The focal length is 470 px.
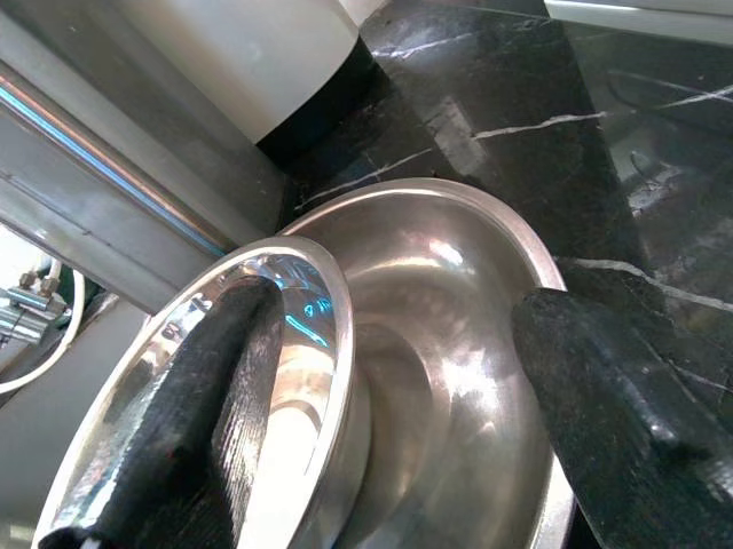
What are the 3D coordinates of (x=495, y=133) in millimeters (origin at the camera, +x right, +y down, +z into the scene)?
(64, -67, 227)

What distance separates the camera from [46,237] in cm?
24.8

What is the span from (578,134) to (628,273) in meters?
0.08

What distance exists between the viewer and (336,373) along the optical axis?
0.391ft

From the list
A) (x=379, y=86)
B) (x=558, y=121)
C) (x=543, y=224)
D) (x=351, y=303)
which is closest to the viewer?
(x=351, y=303)

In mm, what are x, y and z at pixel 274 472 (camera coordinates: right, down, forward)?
(-37, 83, 182)

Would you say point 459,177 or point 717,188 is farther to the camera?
point 459,177

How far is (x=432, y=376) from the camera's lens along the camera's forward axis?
0.16 m

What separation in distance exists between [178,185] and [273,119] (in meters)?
0.12

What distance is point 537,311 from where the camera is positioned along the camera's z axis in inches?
3.44

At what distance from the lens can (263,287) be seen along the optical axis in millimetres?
93

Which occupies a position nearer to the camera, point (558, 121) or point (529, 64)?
point (558, 121)

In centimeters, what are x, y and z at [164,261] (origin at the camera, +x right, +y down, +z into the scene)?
(-11.5, -0.3, 26.0)

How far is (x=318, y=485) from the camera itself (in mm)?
103

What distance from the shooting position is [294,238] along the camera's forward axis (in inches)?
6.90

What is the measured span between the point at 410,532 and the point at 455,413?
0.125 ft

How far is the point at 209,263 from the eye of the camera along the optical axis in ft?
0.87

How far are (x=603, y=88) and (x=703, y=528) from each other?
0.19 meters

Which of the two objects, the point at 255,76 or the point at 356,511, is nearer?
the point at 356,511

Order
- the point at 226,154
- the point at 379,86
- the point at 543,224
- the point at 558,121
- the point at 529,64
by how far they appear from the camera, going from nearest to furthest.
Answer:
the point at 543,224, the point at 558,121, the point at 529,64, the point at 226,154, the point at 379,86

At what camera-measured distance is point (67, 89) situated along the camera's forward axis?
0.21 m

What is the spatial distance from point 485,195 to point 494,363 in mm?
57

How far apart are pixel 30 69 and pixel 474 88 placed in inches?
8.73
